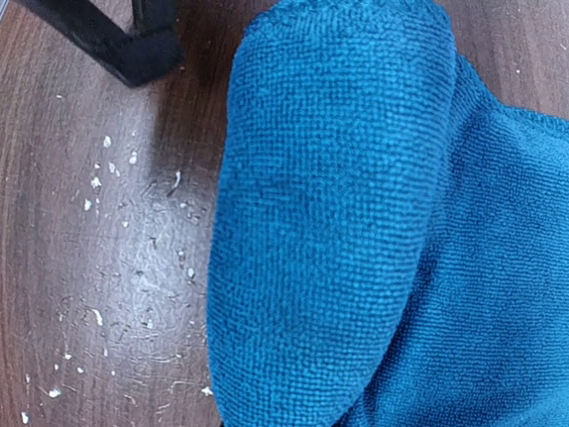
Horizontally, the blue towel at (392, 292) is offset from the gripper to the right.
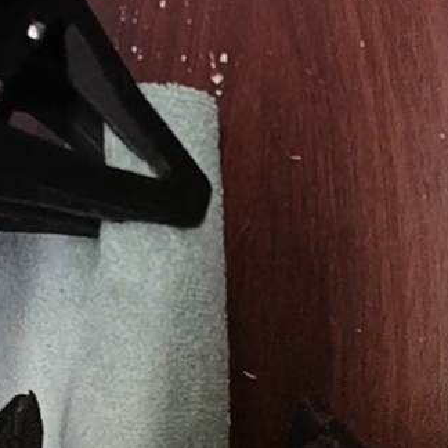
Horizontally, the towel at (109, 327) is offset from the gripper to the left.
